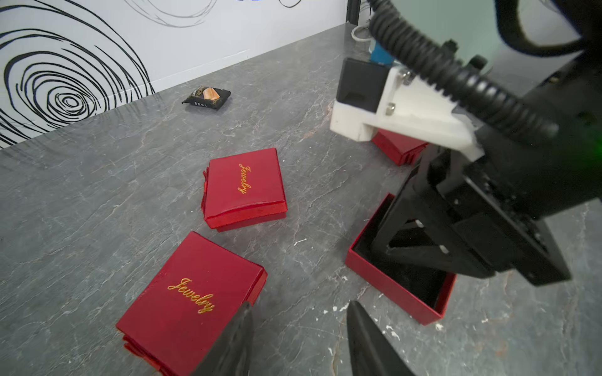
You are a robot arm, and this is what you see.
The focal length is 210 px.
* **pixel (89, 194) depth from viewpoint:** 11.5 inches
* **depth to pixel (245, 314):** 3.3 inches
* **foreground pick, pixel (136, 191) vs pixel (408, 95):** pixel (408, 95)
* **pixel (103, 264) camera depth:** 9.1 inches
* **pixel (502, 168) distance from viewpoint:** 4.1 inches
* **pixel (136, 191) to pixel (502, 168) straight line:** 14.8 inches
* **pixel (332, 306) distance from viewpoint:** 7.6 inches
